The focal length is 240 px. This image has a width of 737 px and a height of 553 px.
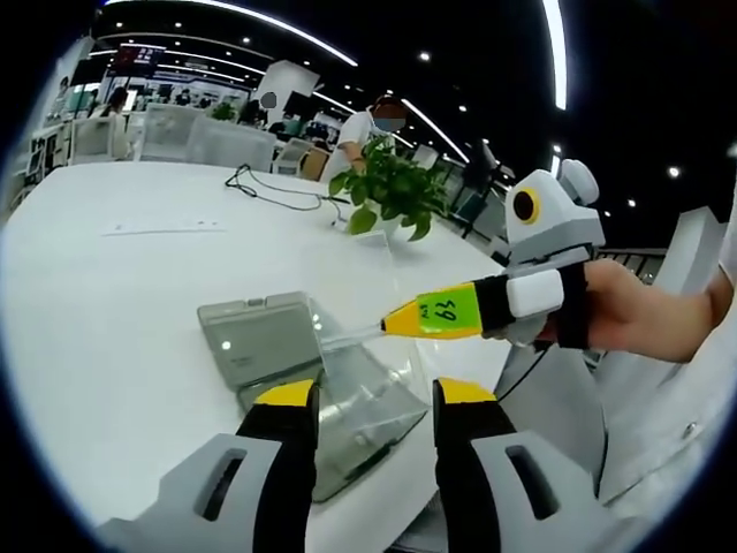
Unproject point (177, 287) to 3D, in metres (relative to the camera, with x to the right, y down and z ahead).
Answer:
(-0.271, 0.017, 0.256)

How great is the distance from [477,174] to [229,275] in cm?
190.6

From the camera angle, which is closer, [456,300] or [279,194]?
[456,300]

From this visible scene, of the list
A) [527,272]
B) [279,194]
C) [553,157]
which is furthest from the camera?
[553,157]

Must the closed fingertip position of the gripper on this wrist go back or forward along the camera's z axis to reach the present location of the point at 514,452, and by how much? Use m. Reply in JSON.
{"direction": "back", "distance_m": 0.067}

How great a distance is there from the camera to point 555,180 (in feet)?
0.420

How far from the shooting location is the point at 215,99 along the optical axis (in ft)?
12.109

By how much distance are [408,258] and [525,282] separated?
0.665 metres

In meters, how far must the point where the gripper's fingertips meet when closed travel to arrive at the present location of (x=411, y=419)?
0.142

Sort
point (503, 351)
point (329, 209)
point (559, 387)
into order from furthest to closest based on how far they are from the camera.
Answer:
point (329, 209) → point (503, 351) → point (559, 387)

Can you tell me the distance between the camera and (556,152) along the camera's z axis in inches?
115.20

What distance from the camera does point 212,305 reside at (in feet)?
0.762

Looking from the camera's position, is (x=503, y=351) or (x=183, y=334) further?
(x=503, y=351)

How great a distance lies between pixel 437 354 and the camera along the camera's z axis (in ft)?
1.303

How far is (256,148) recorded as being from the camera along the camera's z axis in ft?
3.084

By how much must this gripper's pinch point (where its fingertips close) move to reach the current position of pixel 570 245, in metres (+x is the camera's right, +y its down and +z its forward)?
(0.122, -0.077, 0.001)

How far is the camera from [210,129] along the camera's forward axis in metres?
0.752

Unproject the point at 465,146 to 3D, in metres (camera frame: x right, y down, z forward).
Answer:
(2.061, -2.871, 4.593)

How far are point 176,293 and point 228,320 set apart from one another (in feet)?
0.350

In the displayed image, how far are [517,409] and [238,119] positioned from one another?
4.192m

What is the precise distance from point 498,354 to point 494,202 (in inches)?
211.42

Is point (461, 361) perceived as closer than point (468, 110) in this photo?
Yes

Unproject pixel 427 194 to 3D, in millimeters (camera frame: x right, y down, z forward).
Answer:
(147, -220, 620)

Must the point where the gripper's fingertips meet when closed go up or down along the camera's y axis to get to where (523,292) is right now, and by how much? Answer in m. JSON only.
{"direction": "up", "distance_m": 0.050}

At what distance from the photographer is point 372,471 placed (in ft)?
0.595

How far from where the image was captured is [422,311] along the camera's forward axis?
0.114m

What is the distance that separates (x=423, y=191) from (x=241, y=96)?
6.137 metres
